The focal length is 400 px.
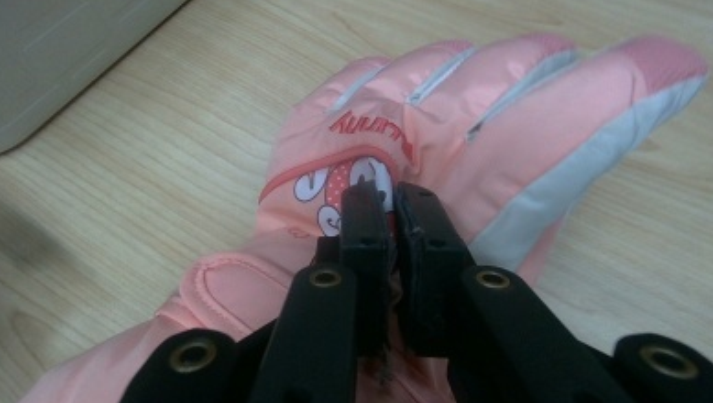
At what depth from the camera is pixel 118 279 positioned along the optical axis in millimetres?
173

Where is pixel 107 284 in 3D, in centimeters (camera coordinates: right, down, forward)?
(-11.0, 3.7, 17.2)

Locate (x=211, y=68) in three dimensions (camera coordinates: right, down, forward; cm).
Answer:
(-8.4, -7.7, 22.7)

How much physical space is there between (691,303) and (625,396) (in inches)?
6.27

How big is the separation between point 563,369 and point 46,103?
0.253m

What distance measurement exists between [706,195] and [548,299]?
0.309 ft

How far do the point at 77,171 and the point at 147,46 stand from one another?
8.8 cm

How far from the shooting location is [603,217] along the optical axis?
0.599 feet

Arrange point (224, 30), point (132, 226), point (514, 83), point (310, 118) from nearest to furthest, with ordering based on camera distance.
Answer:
point (514, 83), point (310, 118), point (132, 226), point (224, 30)

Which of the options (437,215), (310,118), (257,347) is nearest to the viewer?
(257,347)

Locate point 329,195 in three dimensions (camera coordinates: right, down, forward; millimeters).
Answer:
(-9, -2, 124)

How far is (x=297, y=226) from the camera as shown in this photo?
0.132m

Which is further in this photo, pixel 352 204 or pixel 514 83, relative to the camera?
pixel 514 83

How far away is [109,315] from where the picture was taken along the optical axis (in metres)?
0.166

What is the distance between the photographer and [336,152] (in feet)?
0.429

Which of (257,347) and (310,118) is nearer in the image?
(257,347)

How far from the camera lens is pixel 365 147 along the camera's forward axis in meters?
0.124

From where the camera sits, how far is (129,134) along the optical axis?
0.207 metres

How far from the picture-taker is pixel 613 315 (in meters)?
0.164

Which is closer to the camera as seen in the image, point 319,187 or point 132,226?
point 319,187

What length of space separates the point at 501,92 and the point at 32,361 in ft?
0.680

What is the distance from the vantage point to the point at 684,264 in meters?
0.172

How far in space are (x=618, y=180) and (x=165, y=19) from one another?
0.890ft
